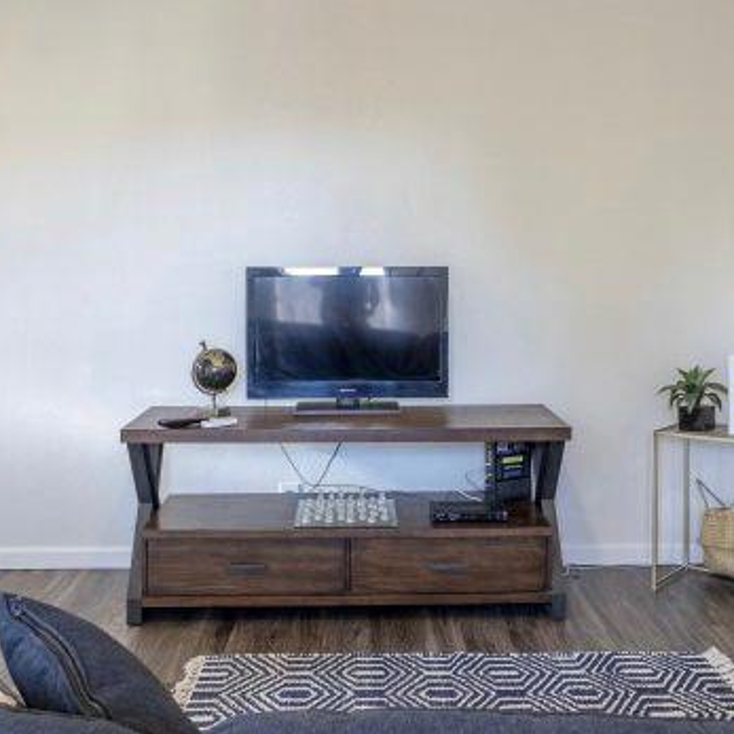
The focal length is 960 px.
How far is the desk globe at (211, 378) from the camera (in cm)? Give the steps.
Endpoints: (235, 356), (210, 415)
Real size: about 24.8 cm
Apparent size = sqrt((235 - 210)^2 + (415 - 356)^2) = 64 px
Distance from the camera = focal length * real size / apparent size = 960 * 24.8 / 64 = 372.0 cm
